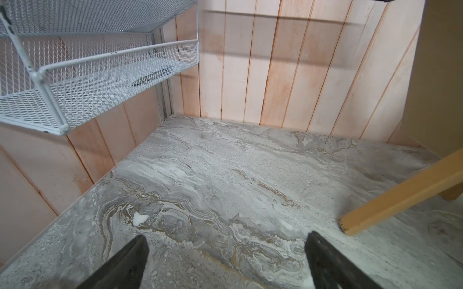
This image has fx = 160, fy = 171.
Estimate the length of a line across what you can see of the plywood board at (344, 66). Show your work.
True span: about 6.2 cm
Edge pixels: (331, 61), (356, 71)
Apparent span = sqrt((356 - 331)^2 + (71 - 61)^2) = 27 px
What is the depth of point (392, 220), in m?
0.235
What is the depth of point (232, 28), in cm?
36.6
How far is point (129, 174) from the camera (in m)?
0.286
